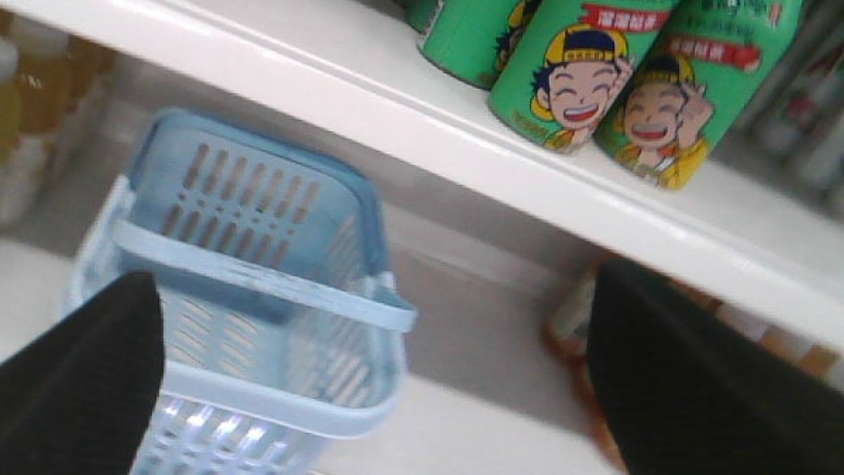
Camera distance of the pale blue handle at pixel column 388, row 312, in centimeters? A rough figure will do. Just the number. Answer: 38
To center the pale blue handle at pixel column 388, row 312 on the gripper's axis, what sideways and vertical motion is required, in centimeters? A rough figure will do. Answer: right 1, then down 16
